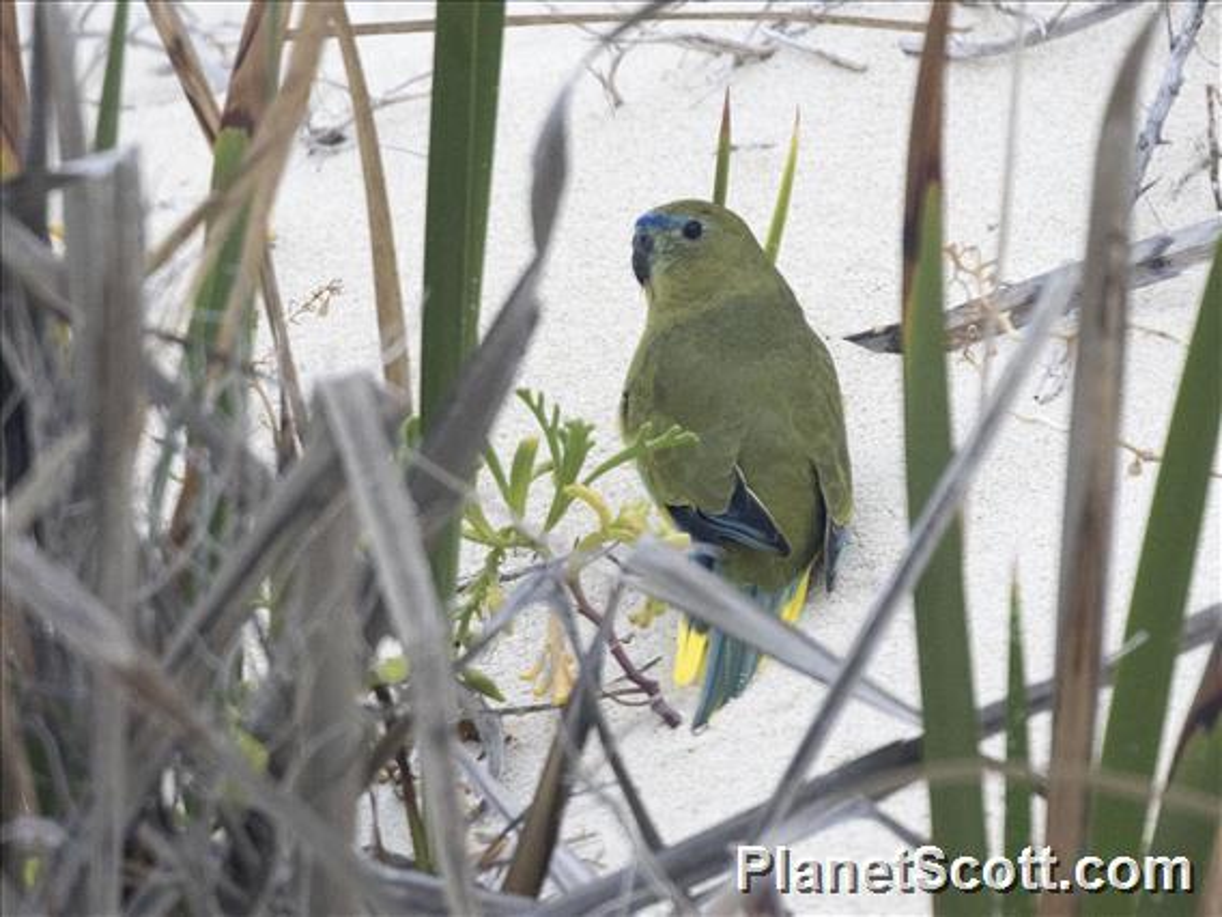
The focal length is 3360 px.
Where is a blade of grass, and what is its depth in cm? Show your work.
Location: (1091, 478)
Opposite edges: (1059, 911), (1149, 26)
Span in pixels = sqrt((1149 - 1059)**2 + (911 - 26)**2) = 890 px
Actual span ~ 26.3 cm
Depth = focal length * actual span / span in pixels = 3360 * 26.3 / 890 = 99.3 cm
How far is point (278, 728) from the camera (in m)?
1.04
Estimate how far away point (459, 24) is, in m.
1.15
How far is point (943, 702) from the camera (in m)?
1.06
